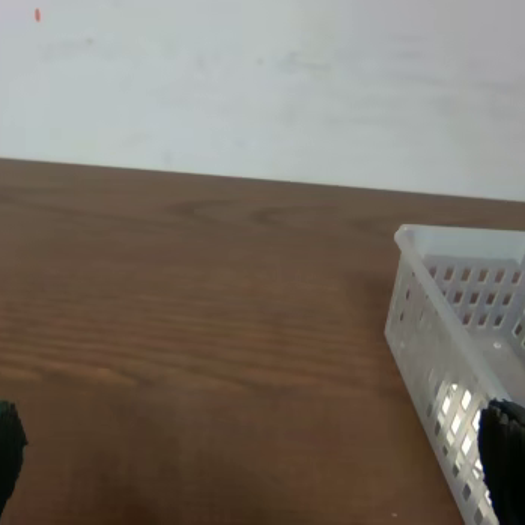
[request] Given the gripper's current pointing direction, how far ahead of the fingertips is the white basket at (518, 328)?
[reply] 25.0 cm ahead.
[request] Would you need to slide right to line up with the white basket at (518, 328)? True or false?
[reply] true
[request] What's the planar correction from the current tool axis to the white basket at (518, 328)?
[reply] You'd move 21.5 cm to the right and 15.0 cm down.
